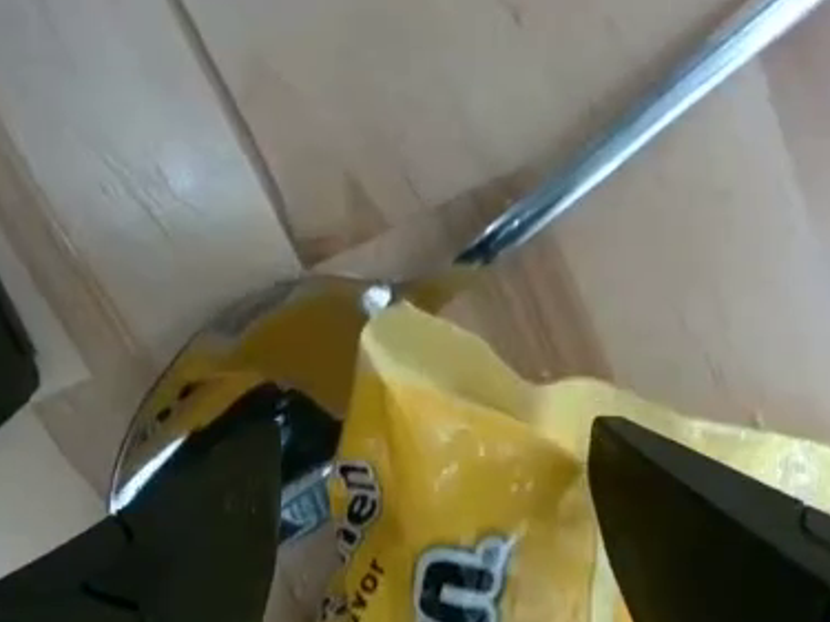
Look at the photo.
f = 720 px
The estimated depth of the packet near (567, 585) from the camera is 0.107 m.
The gripper is lined up with the spoon handle near (678, 96) once it moves 0.041 m right and 0.050 m up.
The left-right offset of the packet near (567, 585) with respect to the end effector is 0.017 m right.
The approach-axis offset between the TCP and the spoon handle near (678, 96) is 0.038 m.
In the eye-in-hand camera, the up/down gap between the gripper's aim and the packet near (567, 585) is 0.017 m down.
